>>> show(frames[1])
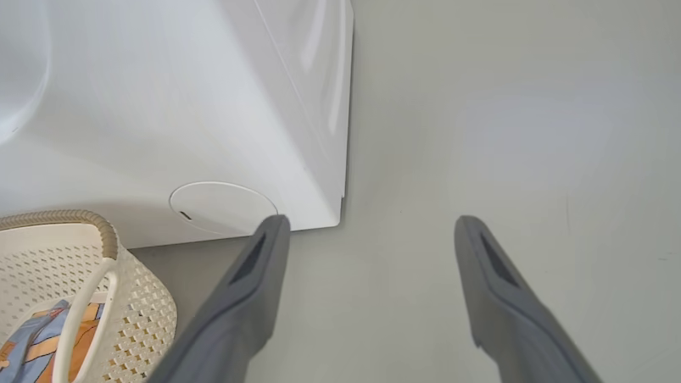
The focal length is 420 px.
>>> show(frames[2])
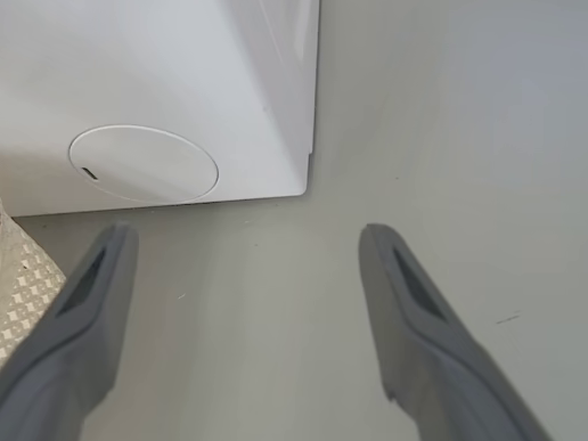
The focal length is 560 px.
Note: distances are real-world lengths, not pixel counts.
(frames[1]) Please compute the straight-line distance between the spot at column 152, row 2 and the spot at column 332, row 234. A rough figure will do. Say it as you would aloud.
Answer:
Thirty centimetres.
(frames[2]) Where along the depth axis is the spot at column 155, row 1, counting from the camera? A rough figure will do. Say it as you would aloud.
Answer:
Twenty-five centimetres.
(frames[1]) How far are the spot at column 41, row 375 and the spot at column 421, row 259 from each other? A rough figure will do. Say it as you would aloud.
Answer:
Forty centimetres.
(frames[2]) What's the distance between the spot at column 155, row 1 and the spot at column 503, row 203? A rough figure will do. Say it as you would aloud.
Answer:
Twenty-seven centimetres.
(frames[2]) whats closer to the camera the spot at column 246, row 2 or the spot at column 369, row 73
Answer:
The spot at column 246, row 2.
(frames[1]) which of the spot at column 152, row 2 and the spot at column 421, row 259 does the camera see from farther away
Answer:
The spot at column 421, row 259.
